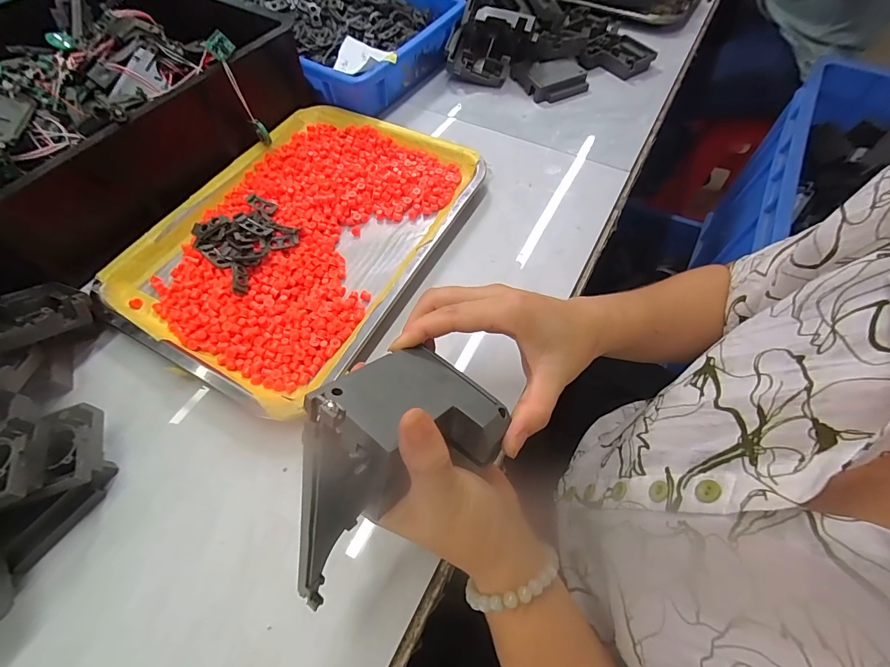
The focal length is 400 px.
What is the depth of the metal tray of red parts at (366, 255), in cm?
40.2
